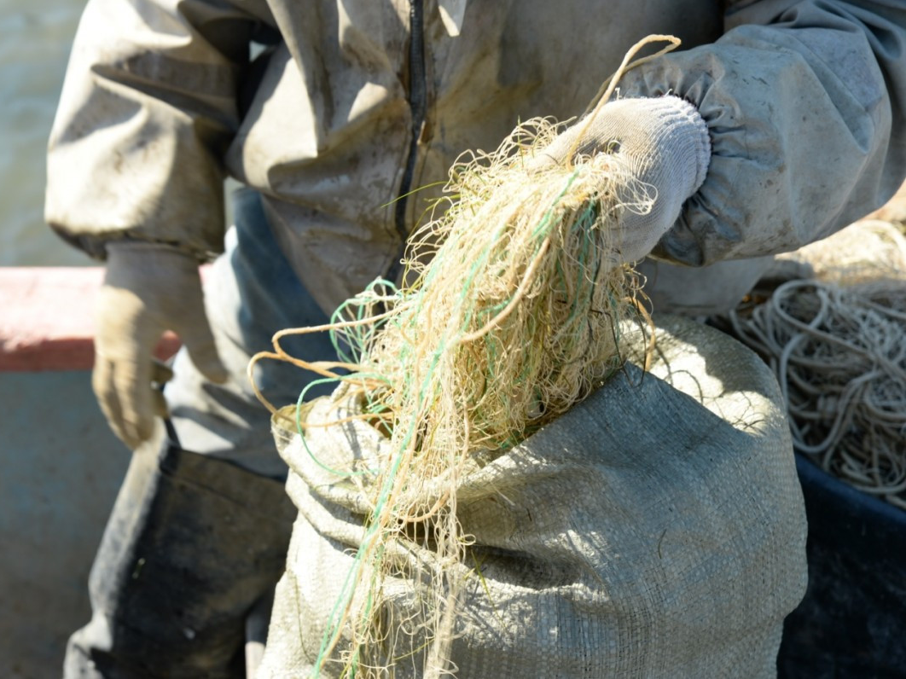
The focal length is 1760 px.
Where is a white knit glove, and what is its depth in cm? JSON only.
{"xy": [137, 332], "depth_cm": 174.1}
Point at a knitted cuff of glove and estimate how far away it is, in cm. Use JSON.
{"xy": [682, 135], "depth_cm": 138.7}
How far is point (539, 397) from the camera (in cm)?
139.7
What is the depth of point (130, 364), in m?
1.751
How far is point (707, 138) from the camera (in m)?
1.407
